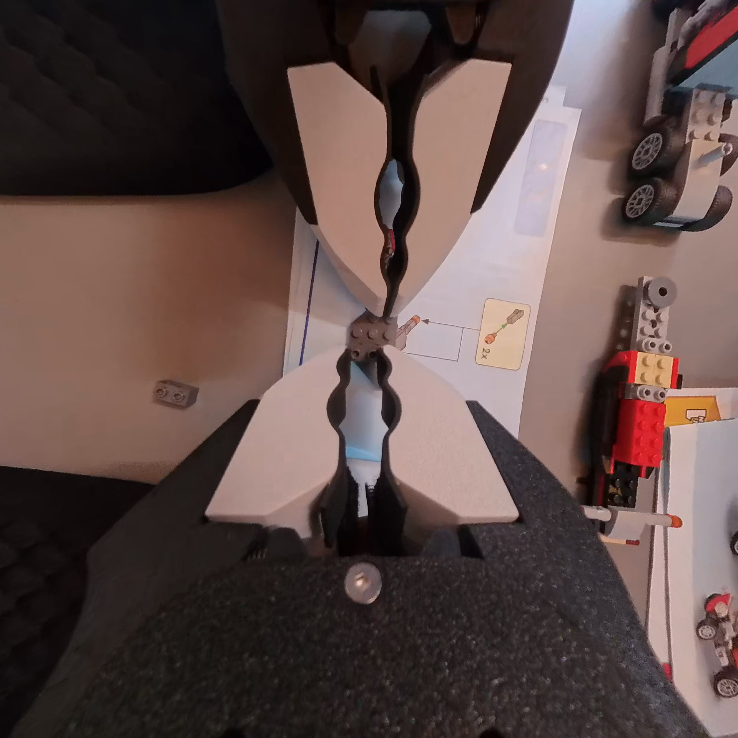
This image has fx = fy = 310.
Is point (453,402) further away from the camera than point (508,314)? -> No
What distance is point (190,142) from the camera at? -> 133 mm
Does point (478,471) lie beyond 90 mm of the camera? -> No
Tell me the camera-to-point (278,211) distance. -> 154 mm
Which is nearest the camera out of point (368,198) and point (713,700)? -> Point (368,198)
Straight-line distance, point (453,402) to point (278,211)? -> 127 mm
